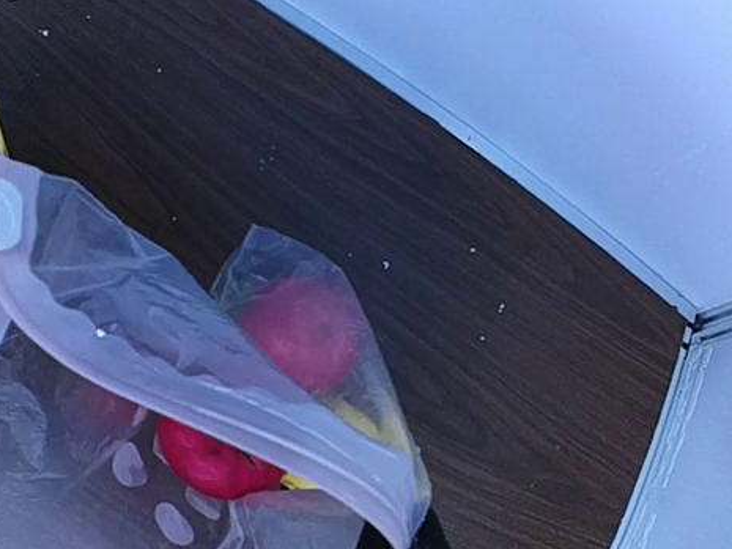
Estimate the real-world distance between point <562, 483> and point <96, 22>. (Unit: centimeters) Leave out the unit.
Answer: 62.8
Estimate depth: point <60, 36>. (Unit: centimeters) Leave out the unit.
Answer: 43.4
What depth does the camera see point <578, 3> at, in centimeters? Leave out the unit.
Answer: 36.2
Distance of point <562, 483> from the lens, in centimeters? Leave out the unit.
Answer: 43.4
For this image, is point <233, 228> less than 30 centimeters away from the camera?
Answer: No.
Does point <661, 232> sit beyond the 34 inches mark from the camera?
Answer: No.
